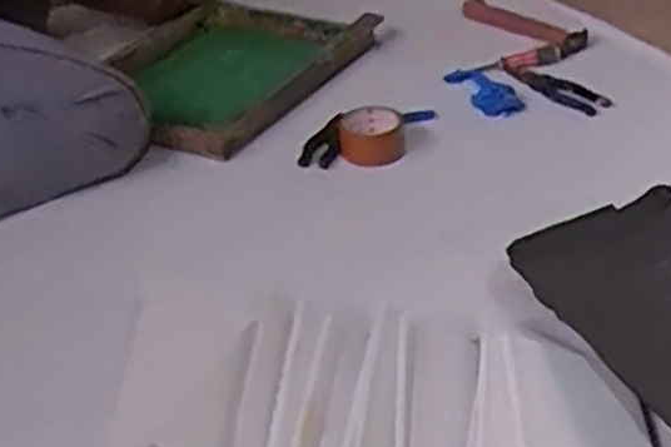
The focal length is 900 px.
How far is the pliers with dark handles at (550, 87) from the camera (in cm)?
143.2
